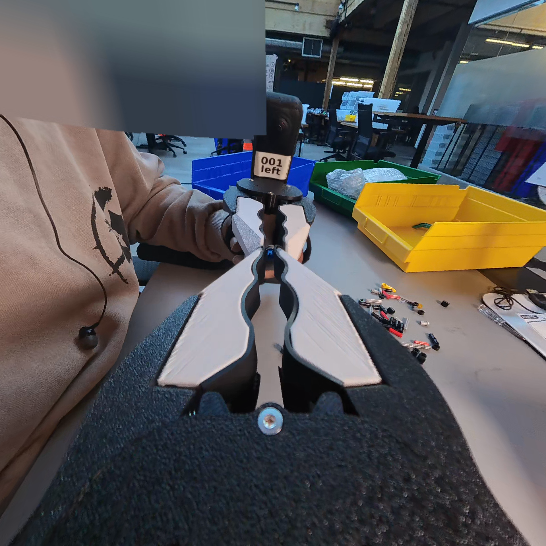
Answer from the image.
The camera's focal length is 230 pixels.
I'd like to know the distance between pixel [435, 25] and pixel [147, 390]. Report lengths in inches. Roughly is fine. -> 316 in
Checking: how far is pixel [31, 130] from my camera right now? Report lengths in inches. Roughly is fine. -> 7 in
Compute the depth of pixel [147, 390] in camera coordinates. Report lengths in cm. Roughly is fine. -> 6 cm
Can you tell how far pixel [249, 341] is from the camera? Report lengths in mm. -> 75 mm
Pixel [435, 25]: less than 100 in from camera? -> no
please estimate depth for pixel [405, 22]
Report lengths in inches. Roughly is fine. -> 156 in
